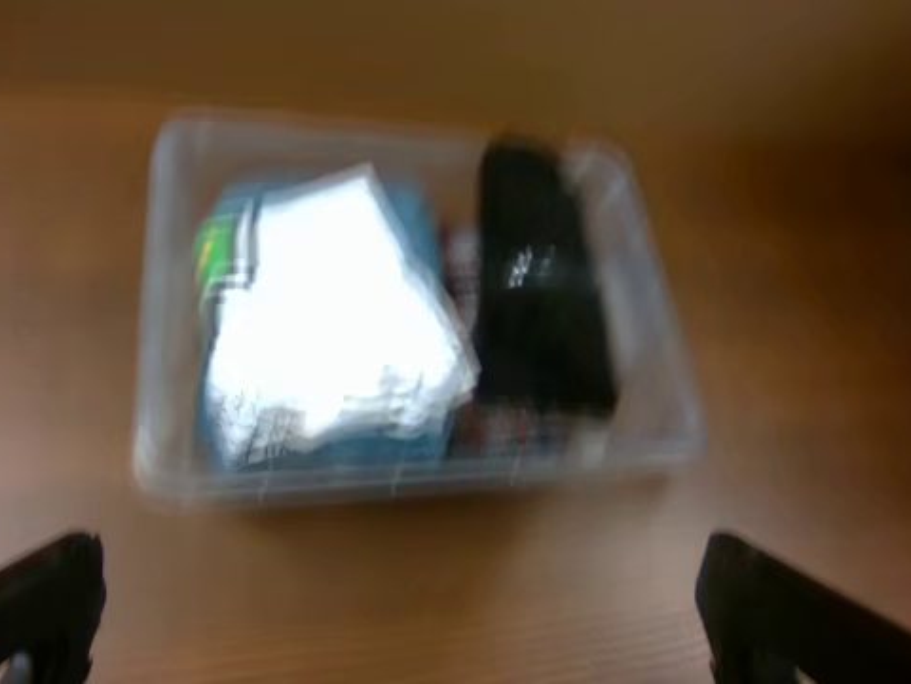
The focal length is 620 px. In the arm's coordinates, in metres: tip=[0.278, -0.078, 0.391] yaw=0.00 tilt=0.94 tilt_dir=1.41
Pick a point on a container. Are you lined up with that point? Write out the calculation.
Container: pixel (221, 149)
Where the gripper would land, going straight down: (281, 630)
Error right in the picture ≈ -0.083 m
Error up in the picture ≈ 0.324 m
Picture right, in the arm's axes = (cos(yaw), sin(yaw)) = (cos(0.00), sin(0.00)) = (1.000, 0.000)
Picture up, in the arm's axes = (-sin(yaw), cos(yaw)) = (0.000, 1.000)
Move = error right × picture right + error up × picture up = -0.083 × (1.000, 0.000) + 0.324 × (0.000, 1.000) = (-0.083, 0.324) m
Goal = tip + move = (0.278, -0.078) + (-0.083, 0.324) = (0.195, 0.246) m
Distance to move = √((-0.083)² + 0.324²) = 0.334 m
Lined up (within 0.02 m)? 0.334 ≥ 0.02, so no
